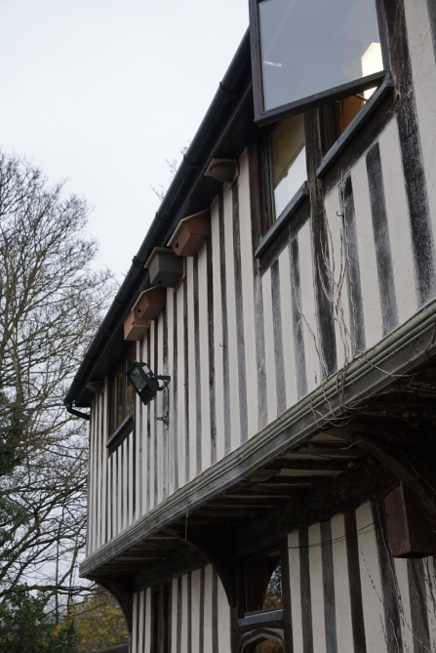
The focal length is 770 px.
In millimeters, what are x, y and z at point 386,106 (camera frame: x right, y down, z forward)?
(839, -1092, 3834)

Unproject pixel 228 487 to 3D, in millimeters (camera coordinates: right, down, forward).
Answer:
(69, 1038, 4973)

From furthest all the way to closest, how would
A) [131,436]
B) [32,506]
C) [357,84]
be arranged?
[32,506]
[131,436]
[357,84]

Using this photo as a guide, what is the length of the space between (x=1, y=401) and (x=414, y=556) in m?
11.2

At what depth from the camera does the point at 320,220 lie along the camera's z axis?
14.5ft

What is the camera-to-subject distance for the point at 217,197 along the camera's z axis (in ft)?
21.4

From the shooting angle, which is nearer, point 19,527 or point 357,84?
point 357,84

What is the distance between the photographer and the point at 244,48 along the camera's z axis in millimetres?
5105

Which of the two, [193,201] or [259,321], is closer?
[259,321]

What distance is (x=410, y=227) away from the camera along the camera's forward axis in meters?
3.53

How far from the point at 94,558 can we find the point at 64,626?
338 inches

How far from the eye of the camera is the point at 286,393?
477cm

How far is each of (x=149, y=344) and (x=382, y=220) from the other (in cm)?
471

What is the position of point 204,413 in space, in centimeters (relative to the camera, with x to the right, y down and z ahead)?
(-11, 70, 625)

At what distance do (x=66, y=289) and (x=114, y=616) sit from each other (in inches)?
330

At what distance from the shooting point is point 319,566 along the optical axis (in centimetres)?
524

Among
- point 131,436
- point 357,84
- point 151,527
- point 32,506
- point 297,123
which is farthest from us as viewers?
point 32,506

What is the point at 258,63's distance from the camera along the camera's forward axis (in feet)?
14.9

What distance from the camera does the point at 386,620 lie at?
14.6 ft

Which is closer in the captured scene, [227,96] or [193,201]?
[227,96]

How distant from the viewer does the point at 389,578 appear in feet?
14.6

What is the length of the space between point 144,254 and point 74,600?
10.5 meters

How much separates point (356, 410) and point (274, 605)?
3.01 m
